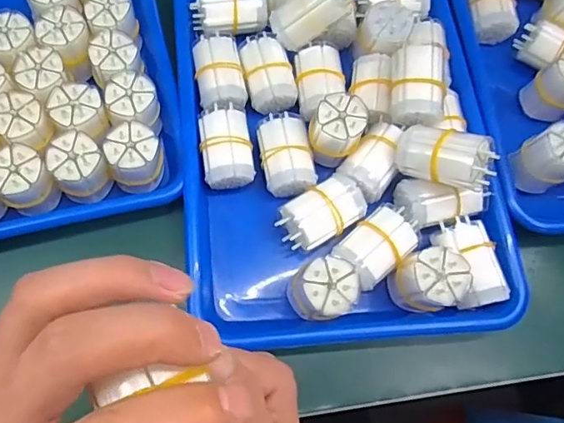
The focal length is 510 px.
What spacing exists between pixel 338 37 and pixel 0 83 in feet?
0.919

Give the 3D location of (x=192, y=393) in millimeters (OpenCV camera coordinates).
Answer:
(-27, 54, 154)

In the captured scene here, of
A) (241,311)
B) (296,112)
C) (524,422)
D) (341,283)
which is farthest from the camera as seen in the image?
(524,422)

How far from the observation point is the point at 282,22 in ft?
1.346

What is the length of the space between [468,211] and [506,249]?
0.127 feet

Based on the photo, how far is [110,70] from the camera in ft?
1.228

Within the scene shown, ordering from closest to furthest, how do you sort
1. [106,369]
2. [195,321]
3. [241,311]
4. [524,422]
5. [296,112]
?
[106,369] → [195,321] → [241,311] → [296,112] → [524,422]

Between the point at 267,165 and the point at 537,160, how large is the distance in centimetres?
20.3

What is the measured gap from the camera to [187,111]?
0.404 metres

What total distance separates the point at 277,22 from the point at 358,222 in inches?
6.92

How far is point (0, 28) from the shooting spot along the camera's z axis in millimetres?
370

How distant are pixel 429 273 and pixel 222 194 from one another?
16.4 cm

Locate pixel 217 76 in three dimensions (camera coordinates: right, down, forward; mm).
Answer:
(-52, -109, 403)

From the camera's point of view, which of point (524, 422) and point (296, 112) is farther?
point (524, 422)

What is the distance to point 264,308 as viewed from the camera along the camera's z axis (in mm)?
390

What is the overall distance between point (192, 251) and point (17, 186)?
129mm

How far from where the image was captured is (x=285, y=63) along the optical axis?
1.373ft

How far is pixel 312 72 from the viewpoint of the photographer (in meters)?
0.418

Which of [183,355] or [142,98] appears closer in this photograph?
[183,355]

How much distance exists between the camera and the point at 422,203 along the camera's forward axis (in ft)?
1.286

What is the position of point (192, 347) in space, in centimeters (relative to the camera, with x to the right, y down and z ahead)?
(-2.8, 4.2, 16.1)

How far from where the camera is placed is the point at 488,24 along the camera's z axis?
464 millimetres

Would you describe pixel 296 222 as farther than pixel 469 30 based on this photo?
No
